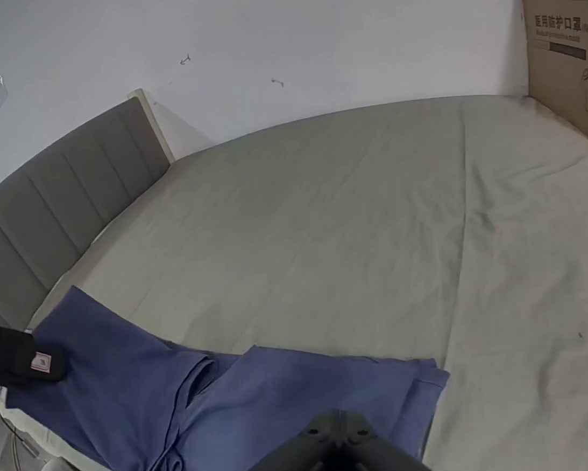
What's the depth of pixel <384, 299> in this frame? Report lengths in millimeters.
Approximately 315 millimeters.
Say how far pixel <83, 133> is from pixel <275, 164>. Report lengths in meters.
Approximately 0.730 meters.
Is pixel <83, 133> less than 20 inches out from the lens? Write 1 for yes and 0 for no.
0
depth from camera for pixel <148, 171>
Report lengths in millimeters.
Approximately 1181 millimeters.
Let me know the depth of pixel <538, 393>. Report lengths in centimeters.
Approximately 17.2 centimeters.
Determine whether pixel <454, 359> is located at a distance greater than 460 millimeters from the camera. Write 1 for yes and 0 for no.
0
